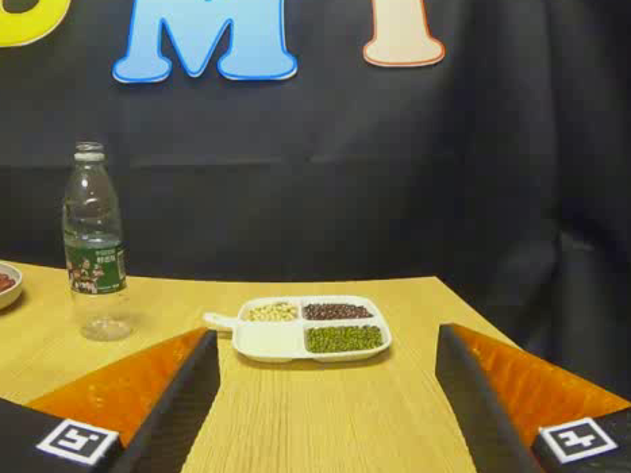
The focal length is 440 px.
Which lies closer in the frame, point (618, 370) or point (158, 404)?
point (158, 404)

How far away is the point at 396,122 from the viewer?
2.609 ft

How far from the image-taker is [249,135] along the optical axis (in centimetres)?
76.0

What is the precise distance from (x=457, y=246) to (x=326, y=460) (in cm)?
70.2

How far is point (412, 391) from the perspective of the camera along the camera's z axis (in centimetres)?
32.5

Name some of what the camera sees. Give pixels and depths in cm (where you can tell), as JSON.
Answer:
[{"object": "clear bottle", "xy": [93, 241]}, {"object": "wooden table", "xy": [297, 468], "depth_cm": 24.1}]

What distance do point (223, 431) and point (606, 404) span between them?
25.4cm

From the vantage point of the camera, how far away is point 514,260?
866 millimetres

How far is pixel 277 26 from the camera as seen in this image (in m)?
0.724

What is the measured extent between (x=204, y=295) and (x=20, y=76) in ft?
1.964

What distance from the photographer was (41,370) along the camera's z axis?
0.314 metres

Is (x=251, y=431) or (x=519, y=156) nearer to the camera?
(x=251, y=431)

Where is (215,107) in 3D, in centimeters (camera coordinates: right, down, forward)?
(-18.0, -25.6, 73.9)

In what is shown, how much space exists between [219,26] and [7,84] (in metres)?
0.444

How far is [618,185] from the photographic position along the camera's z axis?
660 mm

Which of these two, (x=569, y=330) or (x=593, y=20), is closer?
(x=593, y=20)

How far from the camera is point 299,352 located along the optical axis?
381mm

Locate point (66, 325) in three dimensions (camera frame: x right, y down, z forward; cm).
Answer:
(-26.9, 12.2, 42.4)
